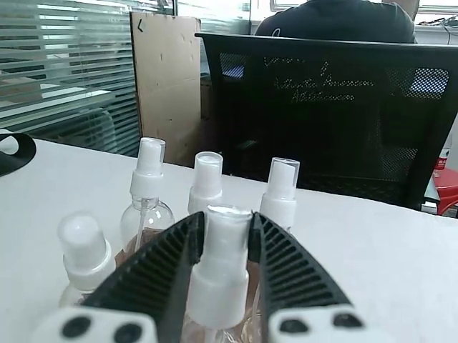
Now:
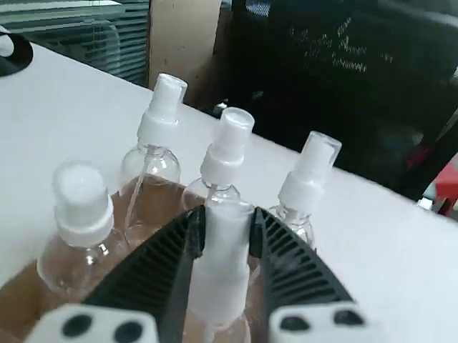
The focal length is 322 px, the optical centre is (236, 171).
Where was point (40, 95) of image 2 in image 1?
[46, 181]
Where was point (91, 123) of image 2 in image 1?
[95, 198]
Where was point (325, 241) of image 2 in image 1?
hidden
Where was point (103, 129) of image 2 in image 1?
[106, 201]
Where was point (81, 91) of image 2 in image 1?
[82, 172]
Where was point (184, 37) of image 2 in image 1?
[172, 109]
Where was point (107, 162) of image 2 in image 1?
[112, 229]
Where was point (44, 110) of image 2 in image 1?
[51, 194]
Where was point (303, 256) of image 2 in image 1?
on the gripper
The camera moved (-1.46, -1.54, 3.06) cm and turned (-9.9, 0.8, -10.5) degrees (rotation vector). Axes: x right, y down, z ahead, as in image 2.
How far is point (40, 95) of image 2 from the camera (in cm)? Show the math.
Same point in image 1: (46, 181)
Lens distortion: small
With the camera's turn undone = (46, 181) rotated by (9.9, -0.8, 10.5) degrees = (43, 89)
Disparity in y = 89 - 95 = -6 px, too small to triangulate
Estimated depth ~ 41.3 cm
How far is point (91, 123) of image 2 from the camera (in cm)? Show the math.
Same point in image 1: (95, 198)
Lens distortion: small
With the camera's turn undone = (95, 198) rotated by (9.9, -0.8, 10.5) degrees = (91, 116)
Disparity in y = 116 - 123 = -7 px, too small to triangulate
Estimated depth ~ 37.9 cm
